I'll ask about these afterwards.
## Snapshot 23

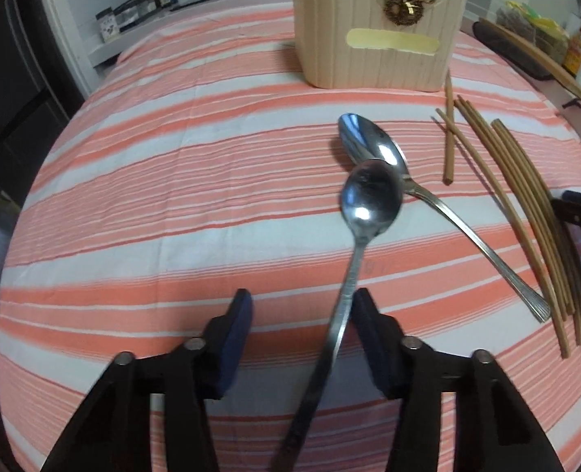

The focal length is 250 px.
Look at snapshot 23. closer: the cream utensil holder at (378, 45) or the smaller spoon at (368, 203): smaller spoon
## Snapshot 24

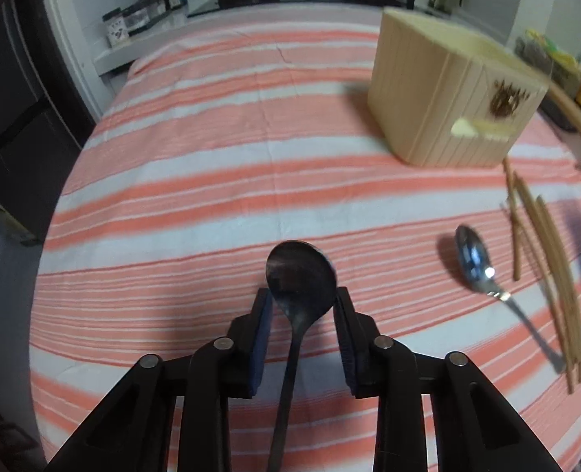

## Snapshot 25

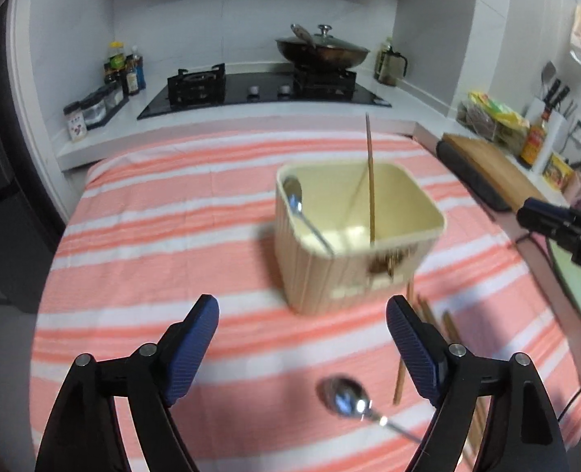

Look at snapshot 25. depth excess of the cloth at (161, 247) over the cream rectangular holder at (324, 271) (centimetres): 13
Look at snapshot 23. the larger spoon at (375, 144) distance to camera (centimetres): 14
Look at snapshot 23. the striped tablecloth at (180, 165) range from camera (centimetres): 18
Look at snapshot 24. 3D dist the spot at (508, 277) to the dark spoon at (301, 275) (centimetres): 19
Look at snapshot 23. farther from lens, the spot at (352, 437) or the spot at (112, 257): spot at (112, 257)
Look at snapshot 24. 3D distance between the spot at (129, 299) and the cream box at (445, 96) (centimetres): 29
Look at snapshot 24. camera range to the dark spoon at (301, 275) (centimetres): 12
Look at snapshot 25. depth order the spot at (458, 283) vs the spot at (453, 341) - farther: spot at (458, 283)
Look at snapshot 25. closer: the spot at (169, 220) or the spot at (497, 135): spot at (169, 220)
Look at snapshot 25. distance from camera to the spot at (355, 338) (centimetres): 26
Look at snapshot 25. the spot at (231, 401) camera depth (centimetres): 21
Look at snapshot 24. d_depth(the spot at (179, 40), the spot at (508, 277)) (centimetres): 22
